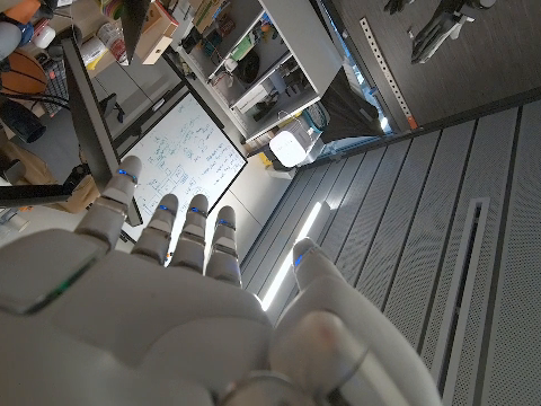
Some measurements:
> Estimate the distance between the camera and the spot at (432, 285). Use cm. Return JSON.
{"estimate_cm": 141}
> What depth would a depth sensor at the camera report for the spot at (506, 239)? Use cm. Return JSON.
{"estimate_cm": 133}
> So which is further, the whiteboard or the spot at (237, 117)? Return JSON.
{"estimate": "spot at (237, 117)"}
